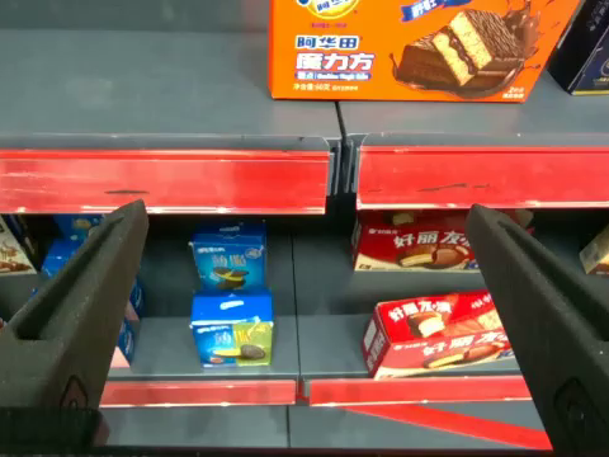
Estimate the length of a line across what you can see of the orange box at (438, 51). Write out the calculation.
Actual size: about 17.4 cm
Edge pixels: (270, 51), (551, 51)
Apparent size = 551 - 270 = 281 px
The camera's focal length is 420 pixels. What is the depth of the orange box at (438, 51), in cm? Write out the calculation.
Depth = focal length * actual size / apparent size = 420 * 17.4 / 281 = 26.0 cm
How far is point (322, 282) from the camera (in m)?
0.658
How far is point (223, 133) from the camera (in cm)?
25.7
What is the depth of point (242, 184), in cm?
26.1
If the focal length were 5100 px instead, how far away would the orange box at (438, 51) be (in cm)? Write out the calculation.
Depth = focal length * actual size / apparent size = 5100 * 17.4 / 281 = 315.8 cm
